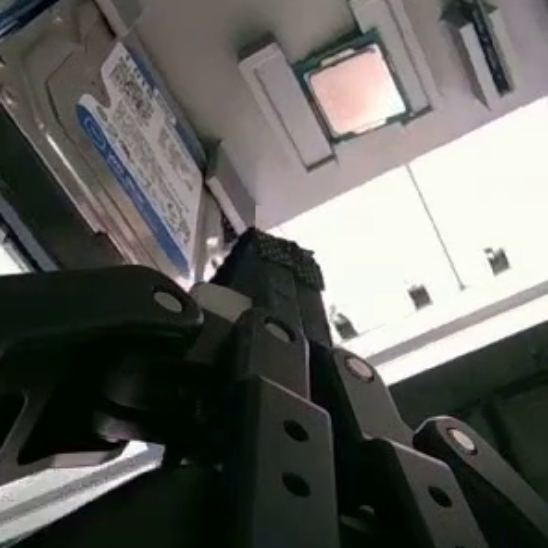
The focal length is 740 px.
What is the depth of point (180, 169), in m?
0.264
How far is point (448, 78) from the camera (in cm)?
29.5
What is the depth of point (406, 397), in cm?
137.6
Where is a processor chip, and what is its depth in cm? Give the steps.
Location: (360, 100)
Endpoints: (317, 108), (393, 74)
Size in pixels = √((393 - 317)² + (108 - 74)²) = 83 px
Physical size ≈ 3.2 cm
Distance from the camera = focal length · physical size / size in pixels = 740 · 3.2 / 83 = 28.5 cm
